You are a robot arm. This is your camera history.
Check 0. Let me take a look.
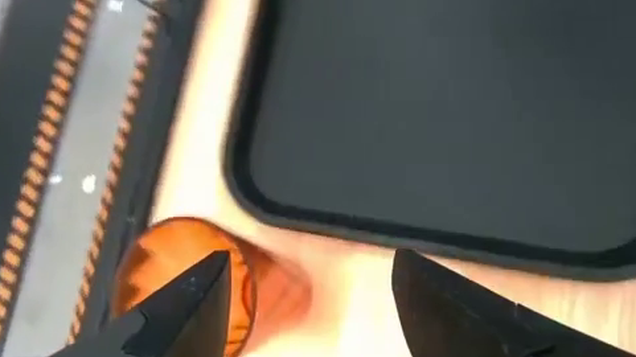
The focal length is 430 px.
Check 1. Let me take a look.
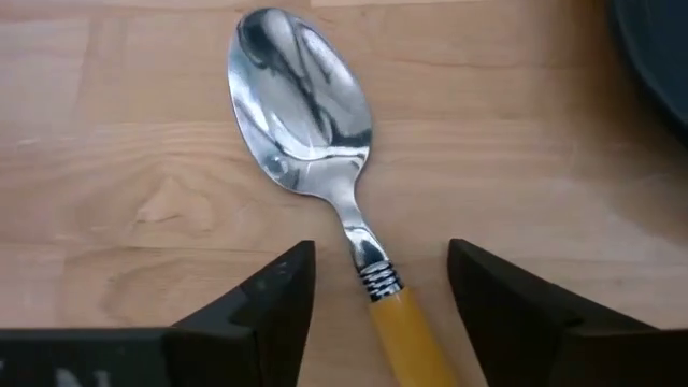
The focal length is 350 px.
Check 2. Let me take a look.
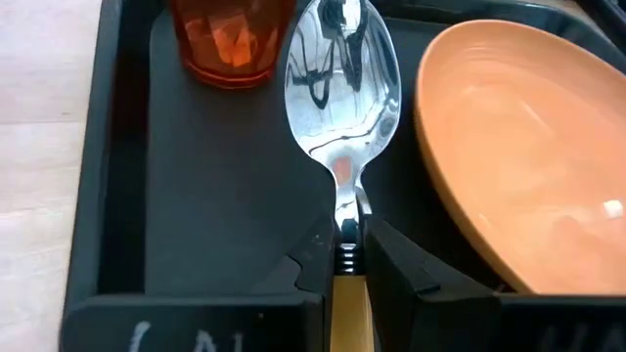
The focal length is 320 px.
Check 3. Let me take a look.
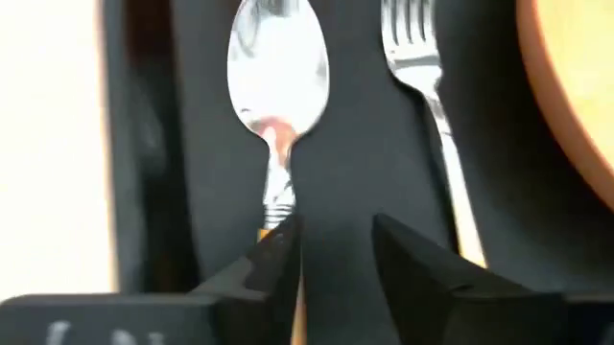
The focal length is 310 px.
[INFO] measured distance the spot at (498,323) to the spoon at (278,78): 11.6 cm
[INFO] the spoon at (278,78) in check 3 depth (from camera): 13.3 cm
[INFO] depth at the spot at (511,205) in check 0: 33.9 cm
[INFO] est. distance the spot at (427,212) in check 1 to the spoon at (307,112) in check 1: 5.5 cm
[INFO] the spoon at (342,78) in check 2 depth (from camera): 12.1 cm
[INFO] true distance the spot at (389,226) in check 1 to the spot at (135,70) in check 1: 12.7 cm
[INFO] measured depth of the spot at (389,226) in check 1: 11.9 cm
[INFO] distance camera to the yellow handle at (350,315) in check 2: 9.5 cm
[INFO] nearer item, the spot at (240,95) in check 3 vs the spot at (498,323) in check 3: The spot at (498,323) in check 3
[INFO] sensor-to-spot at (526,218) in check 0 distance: 33.4 cm
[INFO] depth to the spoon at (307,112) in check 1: 12.3 cm
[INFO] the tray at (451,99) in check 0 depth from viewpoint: 36.8 cm
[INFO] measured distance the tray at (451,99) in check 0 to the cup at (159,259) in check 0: 26.4 cm
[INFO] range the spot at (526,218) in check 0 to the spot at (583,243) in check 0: 4.0 cm
